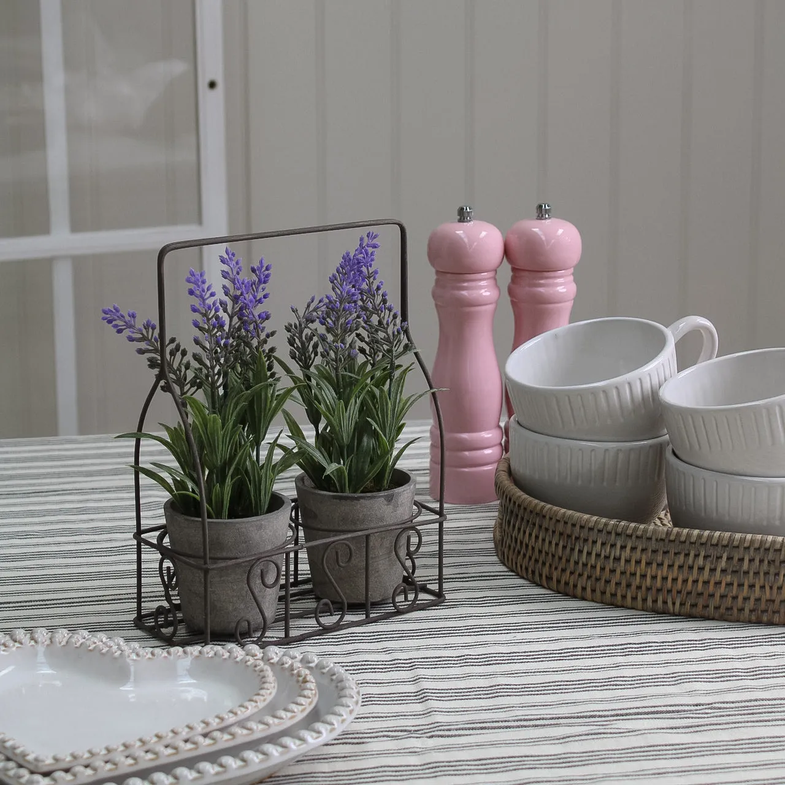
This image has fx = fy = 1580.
Which is farther from the spot the photo was taken from, the white ceramic mug at column 599, row 378 or the faux lavender plant at column 221, row 392? -> The white ceramic mug.
Find the depth of the pink salt grinder at column 465, row 359. -> 121.7 centimetres.
need distance the metal swirl holder at column 268, row 563 to the faux lavender plant at column 221, row 392 -> 10.8 centimetres.
depth from camera for the metal swirl holder -> 95.0 centimetres.
From the camera, how far is the gray ceramic pot at column 227, row 578? -> 93.9 centimetres.
How far is the white ceramic mug at column 599, row 378 from the pink salt grinder at column 465, row 359? -> 13.5 centimetres.
What's the depth to the spot at pixel column 65, row 530? -> 116.0 centimetres.
